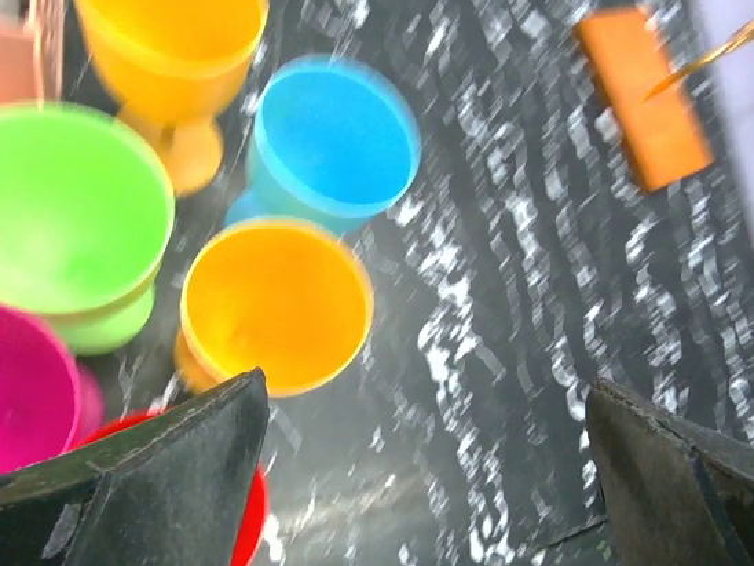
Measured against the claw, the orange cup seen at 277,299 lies left.
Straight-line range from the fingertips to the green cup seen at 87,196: 18.9 cm.
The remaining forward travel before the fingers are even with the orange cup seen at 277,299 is 12.6 cm.
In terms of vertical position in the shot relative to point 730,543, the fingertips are further up.
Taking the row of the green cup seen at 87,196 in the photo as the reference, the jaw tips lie below it.
